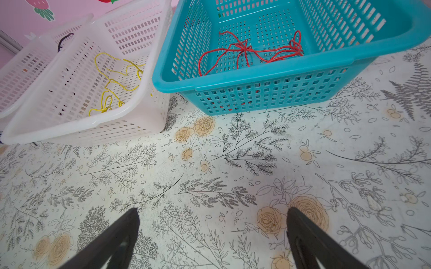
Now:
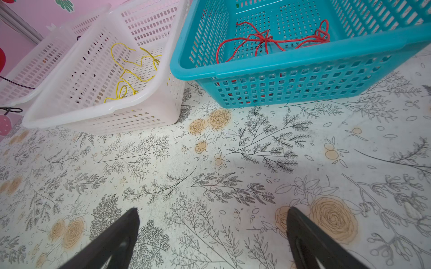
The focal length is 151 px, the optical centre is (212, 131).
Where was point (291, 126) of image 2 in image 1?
[270, 130]
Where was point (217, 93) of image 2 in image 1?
[199, 103]
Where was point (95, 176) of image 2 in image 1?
[81, 188]
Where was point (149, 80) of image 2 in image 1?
[134, 89]
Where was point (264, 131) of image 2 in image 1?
[246, 136]
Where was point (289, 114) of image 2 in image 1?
[268, 119]
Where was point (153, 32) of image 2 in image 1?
[137, 41]
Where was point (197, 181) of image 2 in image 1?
[184, 188]
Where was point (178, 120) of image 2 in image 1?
[165, 129]
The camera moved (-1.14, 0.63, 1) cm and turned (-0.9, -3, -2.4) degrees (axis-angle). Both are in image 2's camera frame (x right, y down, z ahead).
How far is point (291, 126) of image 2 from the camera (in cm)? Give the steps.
Same point in image 1: (270, 130)
Lens distortion: small
With the camera's turn undone = (270, 130) rotated by (0.9, 3, 2.4) degrees = (279, 130)
Shift in x = 279 - 291 = -12 px
Pixels from centre = 279 - 212 = 67 px
Depth = (focal length · move right - pixels from centre · move ahead) / shift = (151 · (-1.14) - 67 · 1) / (-12) = (-172.14 - 67) / (-12) = -239.14 / (-12) = 19.9 cm
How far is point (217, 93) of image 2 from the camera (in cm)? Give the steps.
Same point in image 1: (199, 103)
Lens distortion: small
With the camera's turn undone = (199, 103) rotated by (0.9, 3, 2.4) degrees = (208, 100)
Shift in x = 208 - 217 = -9 px, too small to triangulate
Depth by eye ≈ 20.8 cm
